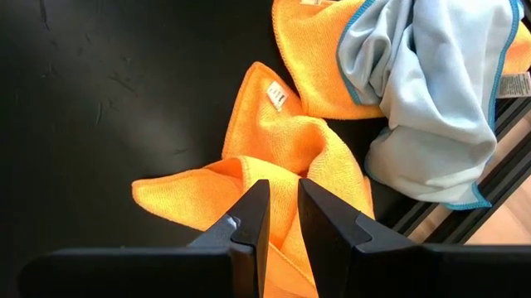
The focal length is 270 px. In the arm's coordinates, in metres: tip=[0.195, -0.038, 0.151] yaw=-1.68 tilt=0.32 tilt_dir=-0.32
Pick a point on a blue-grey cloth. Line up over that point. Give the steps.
Blue-grey cloth: at (423, 48)
Where the gripper would land: (268, 164)
Offset right in the image ≈ 0.123 m
Offset up in the image ≈ 0.093 m
Image right, in the arm's axes = (cos(yaw), sin(yaw)) = (cos(-1.68), sin(-1.68)) = (-0.109, -0.994)
Image up, in the arm's axes = (-sin(yaw), cos(yaw)) = (0.994, -0.109)
Move = offset right × image right + offset up × image up = 0.123 × (-0.109, -0.994) + 0.093 × (0.994, -0.109) = (0.079, -0.132) m
Goal = tip + move = (0.195, -0.038) + (0.079, -0.132) = (0.274, -0.170) m
Length of the move = √(0.079² + (-0.132)²) = 0.154 m
Lined up before the move (within 0.02 m)? 0.154 ≥ 0.02, so no
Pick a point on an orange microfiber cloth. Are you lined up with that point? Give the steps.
Orange microfiber cloth: at (284, 147)
Where the gripper would land: (268, 164)
Offset right in the image ≈ 0.015 m
Offset up in the image ≈ 0.013 m
Image right, in the arm's axes = (cos(yaw), sin(yaw)) = (cos(-1.68), sin(-1.68)) = (-0.109, -0.994)
Image up, in the arm's axes = (-sin(yaw), cos(yaw)) = (0.994, -0.109)
Move = offset right × image right + offset up × image up = 0.015 × (-0.109, -0.994) + 0.013 × (0.994, -0.109) = (0.011, -0.016) m
Goal = tip + move = (0.195, -0.038) + (0.011, -0.016) = (0.206, -0.054) m
Length of the move = √(0.011² + (-0.016)²) = 0.019 m
Lined up (within 0.02 m)? 0.019 < 0.02, so yes
